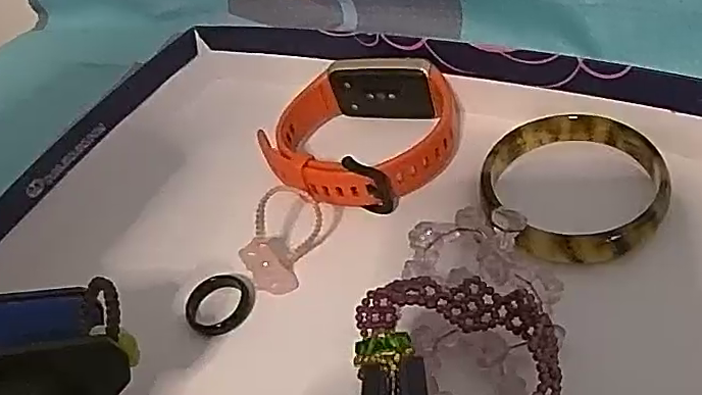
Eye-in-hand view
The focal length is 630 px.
Edge to edge, the orange watch located at (373, 90) spans 2.6 inches.
The pale pink charm located at (266, 260) sits 7.8 inches from the camera.
